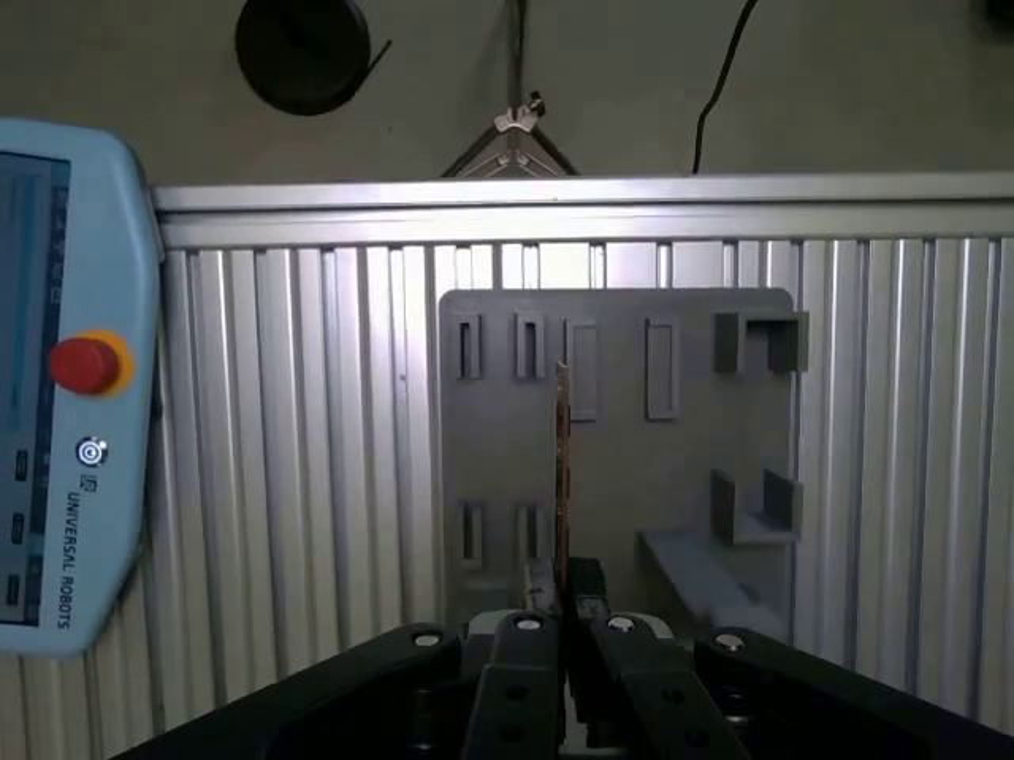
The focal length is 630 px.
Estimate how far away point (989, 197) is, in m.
0.367
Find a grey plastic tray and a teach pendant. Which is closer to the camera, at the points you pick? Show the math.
Grey plastic tray: pixel (666, 459), depth ≈ 37.0 cm
Teach pendant: pixel (72, 398), depth ≈ 33.6 cm
Depths: 33.6 < 37.0
Answer: teach pendant
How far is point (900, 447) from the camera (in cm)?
37.9
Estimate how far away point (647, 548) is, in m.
0.356
